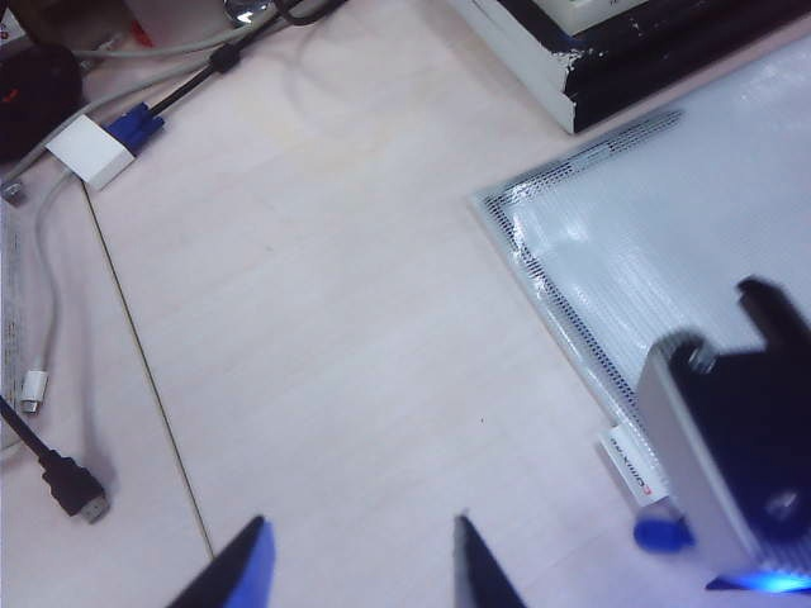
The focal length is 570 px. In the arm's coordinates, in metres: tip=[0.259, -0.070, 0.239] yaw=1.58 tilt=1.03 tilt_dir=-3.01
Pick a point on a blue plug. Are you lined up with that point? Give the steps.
Blue plug: pixel (137, 127)
Going straight down, the gripper lands at: (479, 602)
Gap right in the image: about -0.246 m
Gap up in the image: about 0.320 m
Image right, in the arm's axes = (cos(yaw), sin(yaw)) = (cos(1.58), sin(1.58)) = (-0.009, 1.000)
Image up, in the arm's axes = (-sin(yaw), cos(yaw)) = (-1.000, -0.009)
Move = gap right * image right + gap up * image up = -0.246 * (-0.009, 1.000) + 0.320 * (-1.000, -0.009) = (-0.318, -0.249) m
New position = tip + move = (0.259, -0.070) + (-0.318, -0.249) = (-0.059, -0.319) m
Length of the move = sqrt((-0.318)^2 + (-0.249)^2) = 0.404 m
Lined up (within 0.02 m)? 0.404 >= 0.02, so no
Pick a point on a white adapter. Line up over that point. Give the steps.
White adapter: pixel (93, 151)
Going straight down, the gripper lands at: (479, 602)
Gap right in the image: about -0.275 m
Gap up in the image: about 0.298 m
Image right, in the arm's axes = (cos(yaw), sin(yaw)) = (cos(1.58), sin(1.58)) = (-0.009, 1.000)
Image up, in the arm's axes = (-sin(yaw), cos(yaw)) = (-1.000, -0.009)
Move = gap right * image right + gap up * image up = -0.275 * (-0.009, 1.000) + 0.298 * (-1.000, -0.009) = (-0.296, -0.278) m
New position = tip + move = (0.259, -0.070) + (-0.296, -0.278) = (-0.037, -0.348) m
Length of the move = sqrt((-0.296)^2 + (-0.278)^2) = 0.406 m
Lined up to begin with (within 0.02 m)? 0.406 >= 0.02, so no
